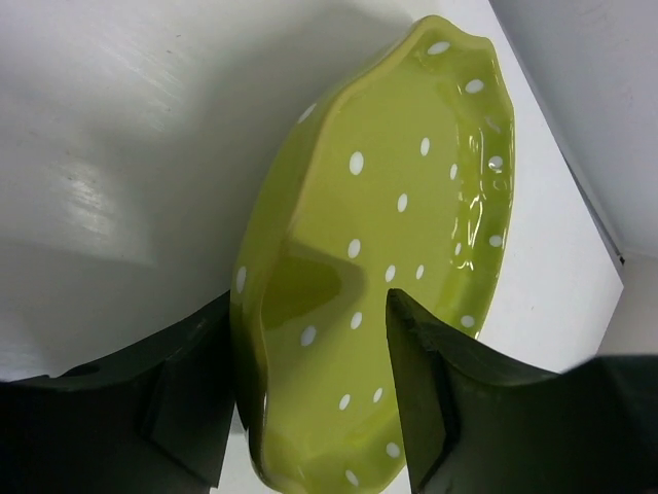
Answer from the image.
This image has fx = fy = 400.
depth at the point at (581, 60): 26 cm
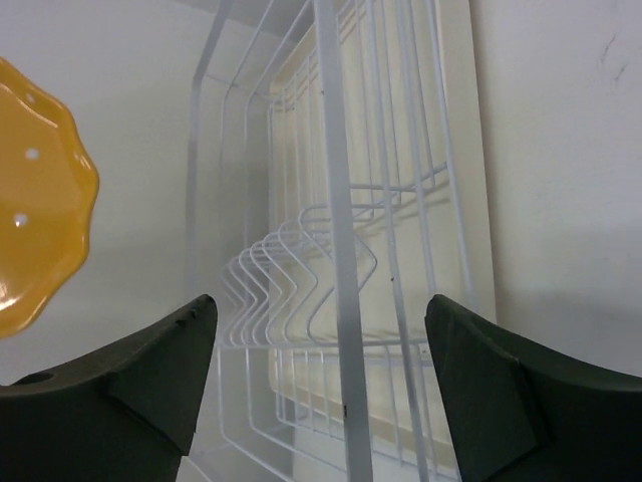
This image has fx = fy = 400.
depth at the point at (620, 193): 19 cm
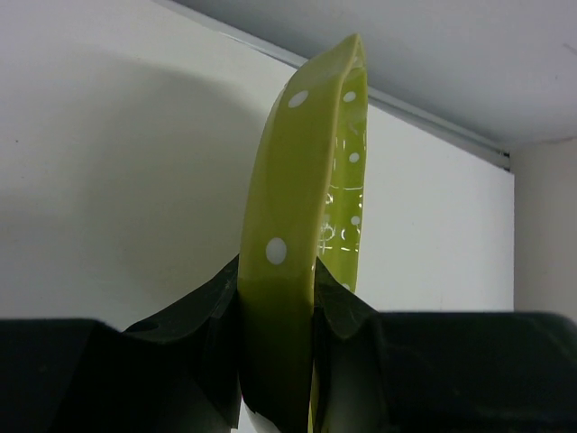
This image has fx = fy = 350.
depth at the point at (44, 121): 17 cm
